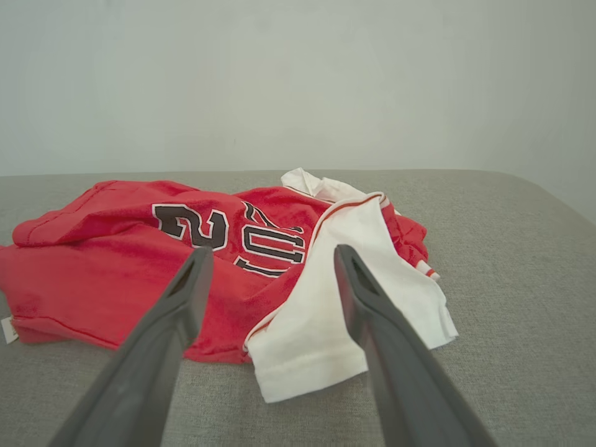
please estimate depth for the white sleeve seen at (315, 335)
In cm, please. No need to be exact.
About 18 cm.

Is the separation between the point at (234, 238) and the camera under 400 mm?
yes

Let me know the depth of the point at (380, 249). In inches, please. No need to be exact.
8 in, roughly.

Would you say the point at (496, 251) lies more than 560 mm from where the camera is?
no

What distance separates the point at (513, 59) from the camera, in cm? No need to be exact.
Looks like 57 cm.

